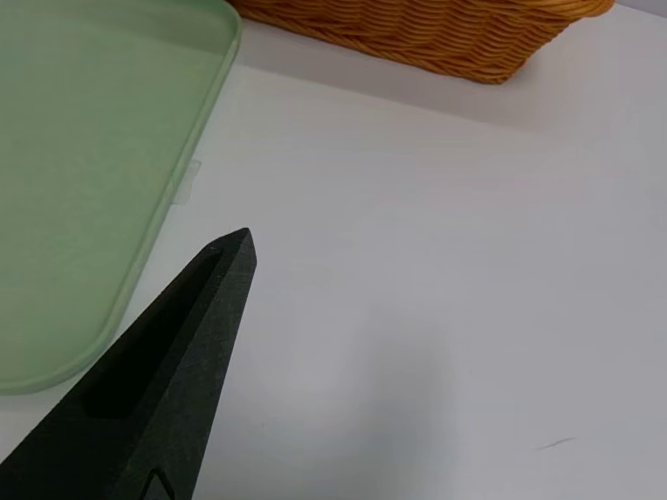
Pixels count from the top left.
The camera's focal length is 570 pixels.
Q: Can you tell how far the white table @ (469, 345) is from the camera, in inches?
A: approx. 10.4 inches
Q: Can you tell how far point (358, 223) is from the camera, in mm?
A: approx. 299 millimetres
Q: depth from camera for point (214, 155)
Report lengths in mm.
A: approx. 315 millimetres
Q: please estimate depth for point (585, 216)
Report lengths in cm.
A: approx. 32.2 centimetres
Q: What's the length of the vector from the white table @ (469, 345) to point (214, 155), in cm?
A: approx. 16.7 centimetres
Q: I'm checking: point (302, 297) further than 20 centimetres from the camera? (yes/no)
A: yes
